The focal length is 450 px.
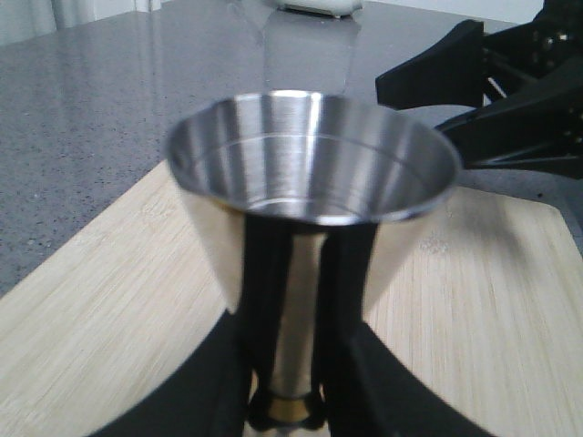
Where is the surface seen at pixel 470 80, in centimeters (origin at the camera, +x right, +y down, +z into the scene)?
(11.3, -7.6, 28.8)

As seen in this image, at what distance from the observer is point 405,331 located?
0.206 meters

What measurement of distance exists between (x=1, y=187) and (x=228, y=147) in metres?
0.276

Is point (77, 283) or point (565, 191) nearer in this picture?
point (77, 283)

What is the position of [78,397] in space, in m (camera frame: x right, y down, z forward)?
(-0.077, 0.071, 0.163)

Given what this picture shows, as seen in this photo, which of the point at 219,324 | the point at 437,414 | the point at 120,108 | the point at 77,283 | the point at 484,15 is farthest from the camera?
the point at 484,15

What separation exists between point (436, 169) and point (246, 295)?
37 mm

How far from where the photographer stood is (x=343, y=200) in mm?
94

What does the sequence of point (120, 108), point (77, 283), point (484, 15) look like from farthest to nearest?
1. point (484, 15)
2. point (120, 108)
3. point (77, 283)

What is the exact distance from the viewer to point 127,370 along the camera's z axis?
174 millimetres

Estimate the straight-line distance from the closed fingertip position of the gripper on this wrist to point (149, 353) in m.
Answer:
0.091

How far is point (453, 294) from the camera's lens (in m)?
0.230

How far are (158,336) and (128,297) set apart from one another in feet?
0.092

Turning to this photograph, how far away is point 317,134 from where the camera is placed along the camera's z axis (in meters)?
0.094

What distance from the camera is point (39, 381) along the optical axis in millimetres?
167

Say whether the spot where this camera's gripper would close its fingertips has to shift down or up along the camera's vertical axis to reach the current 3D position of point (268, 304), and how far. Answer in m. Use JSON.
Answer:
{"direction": "up", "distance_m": 0.017}

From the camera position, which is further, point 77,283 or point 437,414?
point 77,283

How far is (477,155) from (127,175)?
0.779ft

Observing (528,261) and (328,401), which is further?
(528,261)

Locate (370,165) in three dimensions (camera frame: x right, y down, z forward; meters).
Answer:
(0.016, -0.007, 0.090)

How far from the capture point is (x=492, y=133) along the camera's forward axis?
0.208m

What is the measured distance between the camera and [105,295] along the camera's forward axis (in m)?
0.206

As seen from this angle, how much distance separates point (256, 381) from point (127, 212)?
189mm

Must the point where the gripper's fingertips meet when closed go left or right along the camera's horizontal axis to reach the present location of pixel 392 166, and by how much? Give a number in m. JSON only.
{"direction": "right", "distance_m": 0.020}

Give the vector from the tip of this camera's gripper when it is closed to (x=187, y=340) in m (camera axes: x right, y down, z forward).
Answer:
(-0.044, 0.026, 0.073)

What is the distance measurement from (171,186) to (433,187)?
0.239m

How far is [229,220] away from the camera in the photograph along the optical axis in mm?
57
